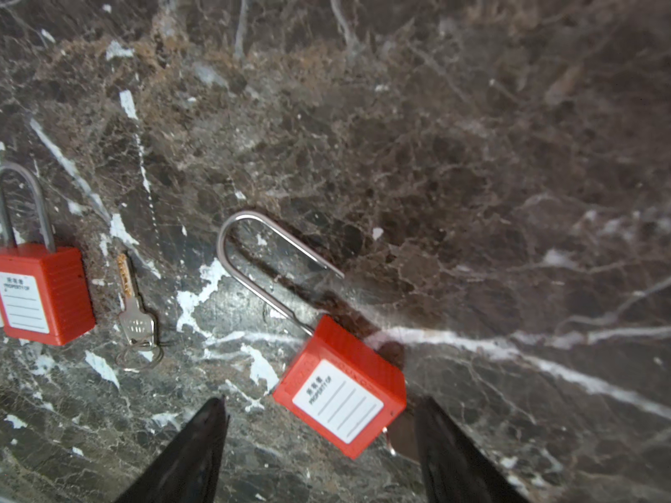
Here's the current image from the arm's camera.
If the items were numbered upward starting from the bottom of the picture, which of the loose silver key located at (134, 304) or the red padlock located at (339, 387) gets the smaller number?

the red padlock

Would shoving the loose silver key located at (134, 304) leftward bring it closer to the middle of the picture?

no

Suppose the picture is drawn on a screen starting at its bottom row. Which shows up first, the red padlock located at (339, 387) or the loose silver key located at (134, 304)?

the red padlock

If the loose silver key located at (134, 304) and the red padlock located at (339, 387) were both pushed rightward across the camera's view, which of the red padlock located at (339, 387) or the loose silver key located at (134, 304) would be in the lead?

the red padlock

